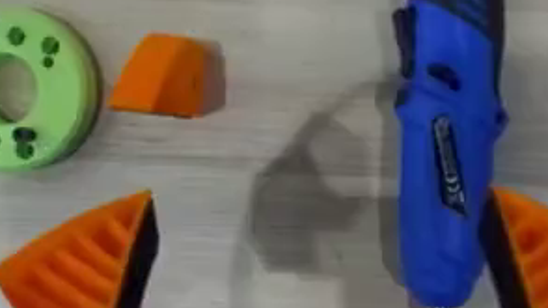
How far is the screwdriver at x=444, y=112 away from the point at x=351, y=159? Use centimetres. 6.6 cm.
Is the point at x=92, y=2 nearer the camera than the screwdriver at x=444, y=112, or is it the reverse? The screwdriver at x=444, y=112.
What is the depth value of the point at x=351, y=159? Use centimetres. 37.3 cm.
